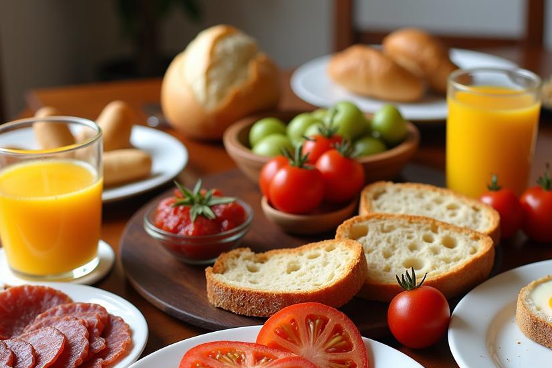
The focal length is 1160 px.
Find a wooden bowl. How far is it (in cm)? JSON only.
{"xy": [369, 162], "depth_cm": 107.7}
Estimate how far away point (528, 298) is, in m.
0.868
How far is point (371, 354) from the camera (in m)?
0.812
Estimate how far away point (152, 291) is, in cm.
91.6
